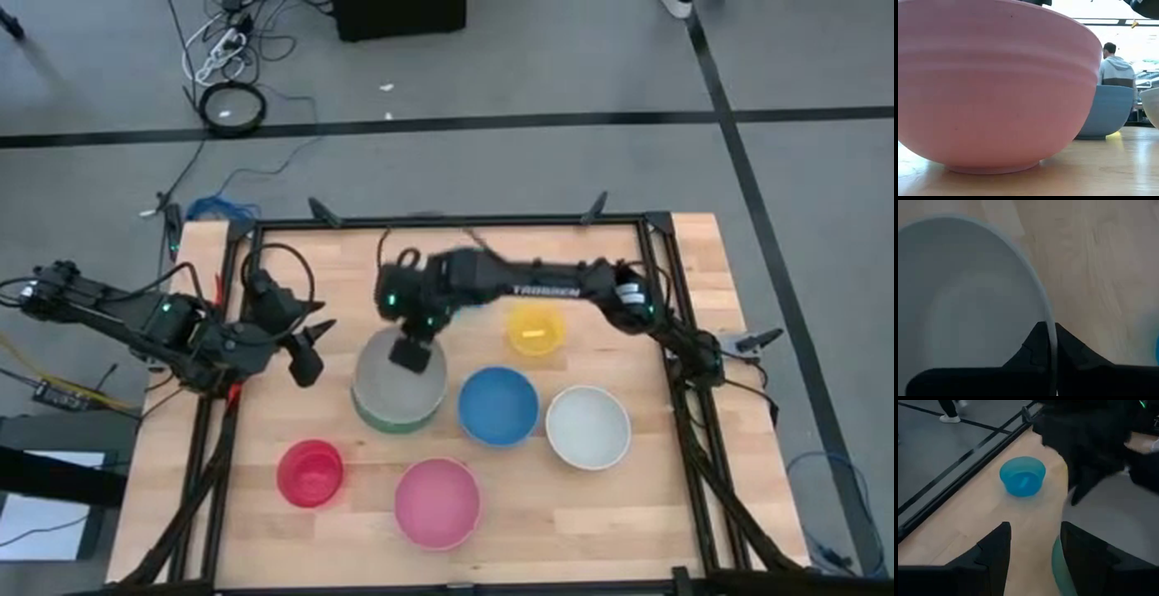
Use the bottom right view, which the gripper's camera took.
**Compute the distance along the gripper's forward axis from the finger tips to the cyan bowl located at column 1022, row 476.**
About 39.8cm.

